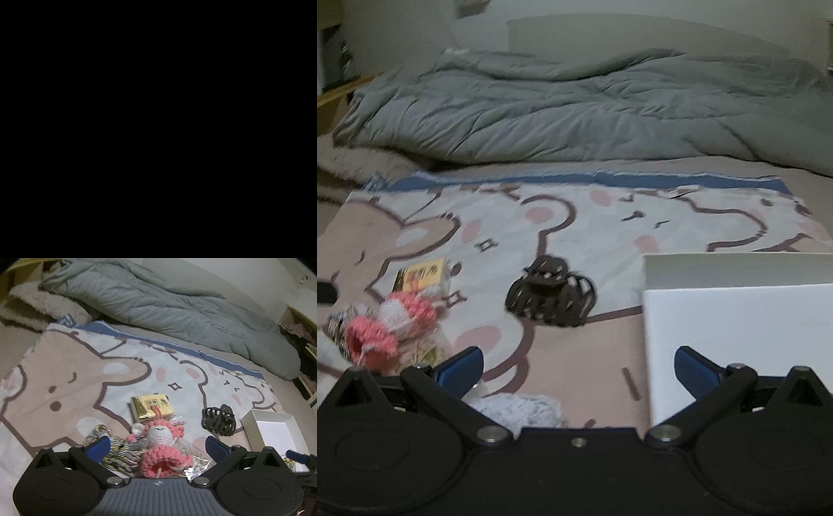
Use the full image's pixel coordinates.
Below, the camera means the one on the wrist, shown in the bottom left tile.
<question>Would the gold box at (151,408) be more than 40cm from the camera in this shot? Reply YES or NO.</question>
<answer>NO</answer>
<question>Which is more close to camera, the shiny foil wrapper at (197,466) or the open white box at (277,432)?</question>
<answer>shiny foil wrapper</answer>
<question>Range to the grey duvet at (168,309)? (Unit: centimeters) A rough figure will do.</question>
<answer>56</answer>
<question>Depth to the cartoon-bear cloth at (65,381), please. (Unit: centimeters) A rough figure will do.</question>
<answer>28</answer>
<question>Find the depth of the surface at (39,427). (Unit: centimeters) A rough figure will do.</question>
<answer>20</answer>
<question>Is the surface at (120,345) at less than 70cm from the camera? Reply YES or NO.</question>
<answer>YES</answer>
